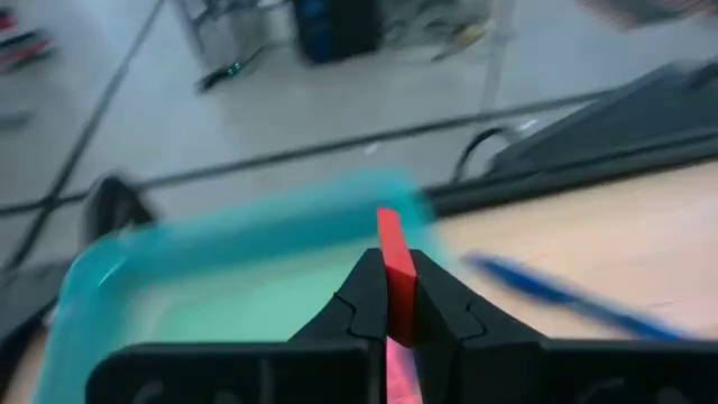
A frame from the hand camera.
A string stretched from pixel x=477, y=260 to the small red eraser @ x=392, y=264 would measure 162 mm.
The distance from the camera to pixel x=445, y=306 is 70 mm.
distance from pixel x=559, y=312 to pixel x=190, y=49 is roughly 2887 mm
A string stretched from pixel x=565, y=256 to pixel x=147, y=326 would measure 275 mm.
